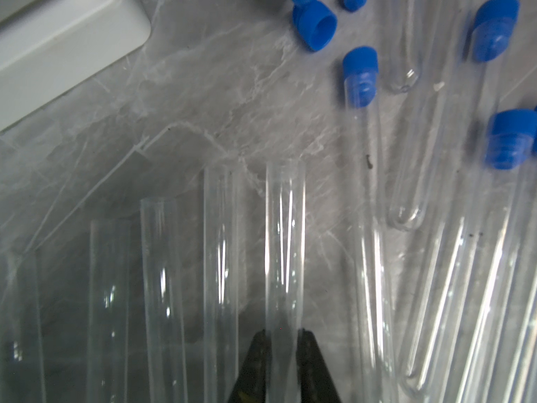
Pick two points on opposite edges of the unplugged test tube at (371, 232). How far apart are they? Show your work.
Physical size ≈ 1.4 cm
Edges: (352, 234), (383, 232)
Apparent size = sqrt((383 - 352)^2 + (234 - 232)^2) = 31 px
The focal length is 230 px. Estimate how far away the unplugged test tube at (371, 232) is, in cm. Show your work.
Distance = focal length * physical size / apparent size = 230 * 1.4 / 31 = 10.4 cm
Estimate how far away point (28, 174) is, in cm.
12.4
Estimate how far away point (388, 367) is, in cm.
10.1
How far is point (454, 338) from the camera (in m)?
0.10
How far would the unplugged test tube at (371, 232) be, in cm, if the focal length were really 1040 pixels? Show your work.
Distance = focal length * physical size / apparent size = 1040 * 1.4 / 31 = 47.0 cm
